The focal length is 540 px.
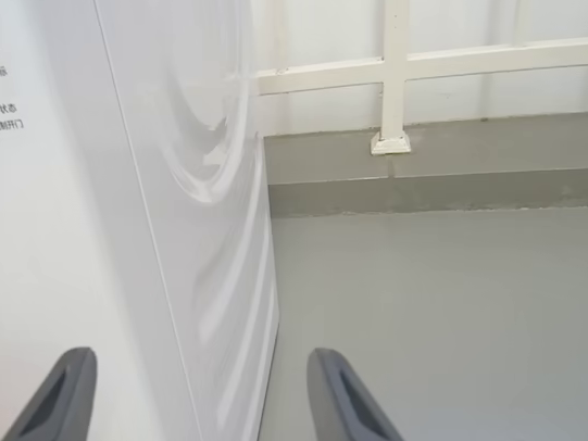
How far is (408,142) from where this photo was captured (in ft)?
3.293

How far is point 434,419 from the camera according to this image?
23.83 inches

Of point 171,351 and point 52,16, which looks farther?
point 171,351

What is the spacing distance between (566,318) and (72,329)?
2.214 feet

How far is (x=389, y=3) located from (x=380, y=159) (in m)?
0.247

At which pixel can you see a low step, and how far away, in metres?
(468,171), 0.942 metres

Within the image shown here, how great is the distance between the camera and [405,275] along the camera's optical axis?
84.4 centimetres

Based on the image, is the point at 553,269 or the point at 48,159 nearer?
the point at 48,159

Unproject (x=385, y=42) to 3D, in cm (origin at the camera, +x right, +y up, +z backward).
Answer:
(14.0, 28.3, -93.4)

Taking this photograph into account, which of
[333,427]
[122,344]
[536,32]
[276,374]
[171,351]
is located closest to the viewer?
[333,427]

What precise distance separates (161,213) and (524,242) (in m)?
0.739

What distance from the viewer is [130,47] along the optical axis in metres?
0.249

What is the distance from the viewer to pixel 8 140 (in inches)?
7.79

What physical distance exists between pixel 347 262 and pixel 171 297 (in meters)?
0.602

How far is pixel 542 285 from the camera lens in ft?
2.630

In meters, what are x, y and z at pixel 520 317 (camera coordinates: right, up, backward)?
(0.288, -0.129, -0.749)

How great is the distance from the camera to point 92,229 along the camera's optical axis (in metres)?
0.217

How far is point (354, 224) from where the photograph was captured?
98.7cm
